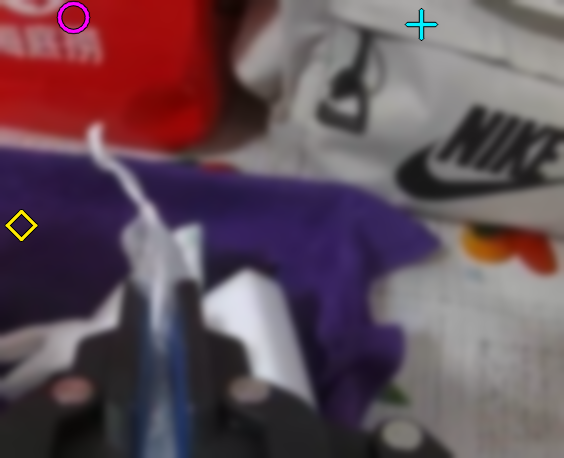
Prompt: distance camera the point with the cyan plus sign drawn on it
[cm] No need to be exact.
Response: ~26 centimeters

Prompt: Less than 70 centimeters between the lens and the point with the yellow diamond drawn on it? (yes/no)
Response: Yes

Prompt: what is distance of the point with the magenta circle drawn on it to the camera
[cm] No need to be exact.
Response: ~28 centimeters

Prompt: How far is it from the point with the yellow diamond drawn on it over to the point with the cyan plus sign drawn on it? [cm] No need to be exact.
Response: ~29 centimeters

